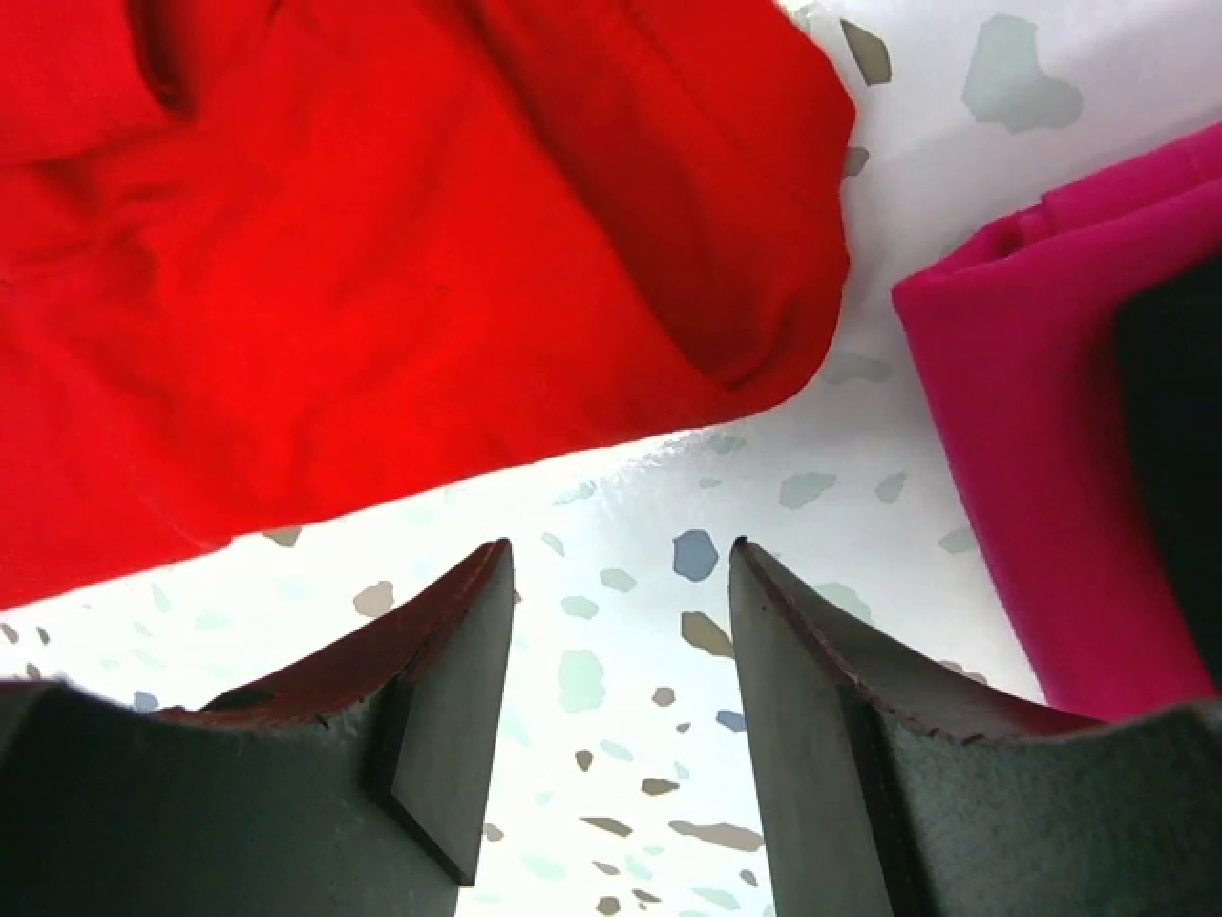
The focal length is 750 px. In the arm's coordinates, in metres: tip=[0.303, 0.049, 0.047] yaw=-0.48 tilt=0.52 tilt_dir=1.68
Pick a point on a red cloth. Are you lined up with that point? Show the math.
Red cloth: at (426, 243)
Going straight down, the gripper lands at: (670, 476)
Error right in the image ≈ -0.052 m
Error up in the image ≈ 0.055 m
Image right, in the arm's axes = (cos(yaw), sin(yaw)) = (cos(-0.48), sin(-0.48)) = (0.887, -0.462)
Image up, in the arm's axes = (-sin(yaw), cos(yaw)) = (0.462, 0.887)
Move = error right * image right + error up * image up = -0.052 * (0.887, -0.462) + 0.055 * (0.462, 0.887) = (-0.021, 0.073) m
Target = tip + move = (0.303, 0.049) + (-0.021, 0.073) = (0.282, 0.122) m
Length of the move = sqrt((-0.021)^2 + 0.073^2) = 0.076 m
Lined up (within 0.02 m)? 0.076 >= 0.02, so no
